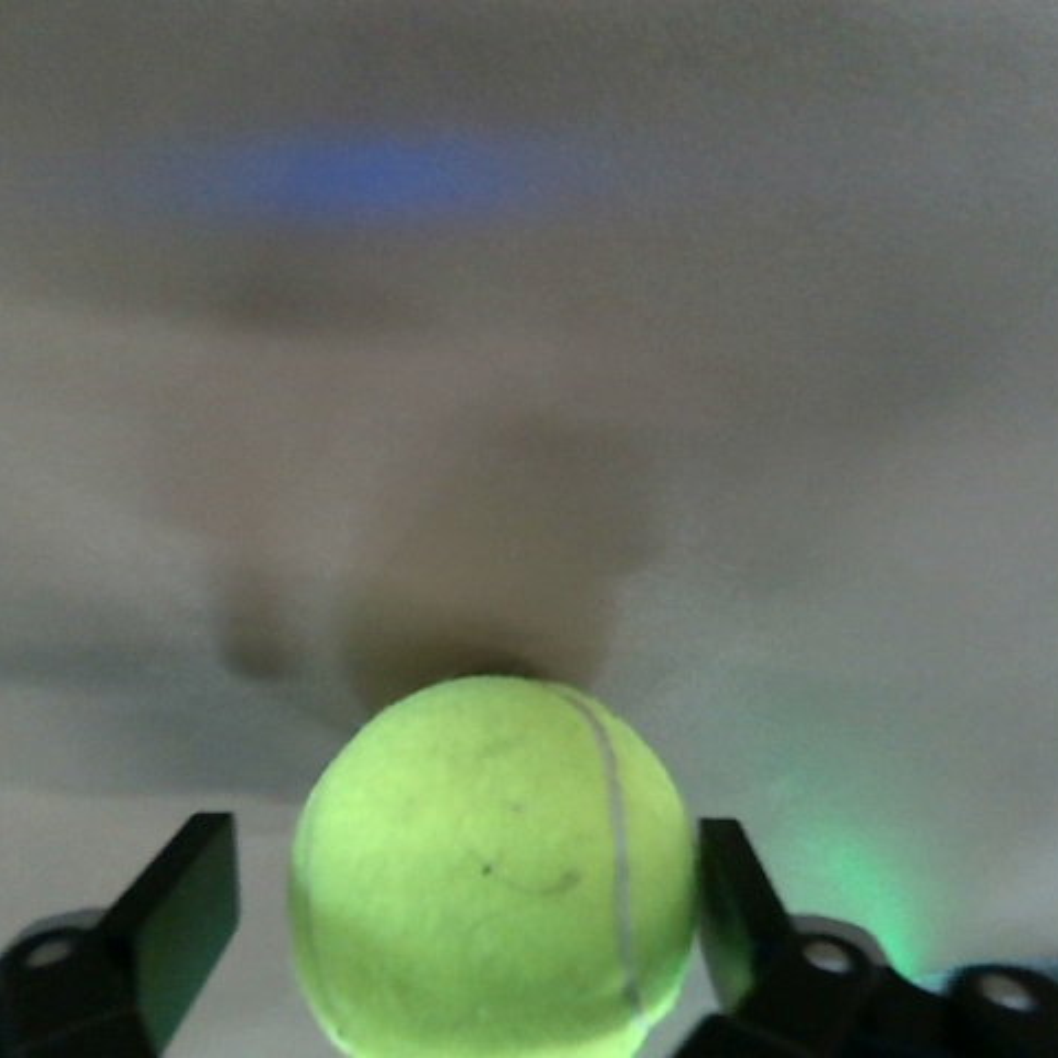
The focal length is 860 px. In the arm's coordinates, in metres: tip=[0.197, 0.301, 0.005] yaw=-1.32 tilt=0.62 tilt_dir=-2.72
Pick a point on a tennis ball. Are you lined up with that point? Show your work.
Tennis ball: at (492, 860)
Where the gripper would land, going straight down: (468, 781)
Error right in the picture ≈ 0.002 m
Error up in the picture ≈ 0.042 m (measured parallel to the ground, though from here the point appears below the landing spot)
Picture right, in the arm's axes = (cos(yaw), sin(yaw)) = (cos(-1.32), sin(-1.32)) = (0.248, -0.969)
Picture up, in the arm's axes = (-sin(yaw), cos(yaw)) = (0.969, 0.248)
Move = error right × picture right + error up × picture up = 0.002 × (0.248, -0.969) + 0.042 × (0.969, 0.248) = (0.041, 0.008) m
Goal = tip + move = (0.197, 0.301) + (0.041, 0.008) = (0.238, 0.309) m
Distance to move = √(0.041² + 0.008²) = 0.042 m
Lined up (within 0.02 m)? 0.042 ≥ 0.02, so no
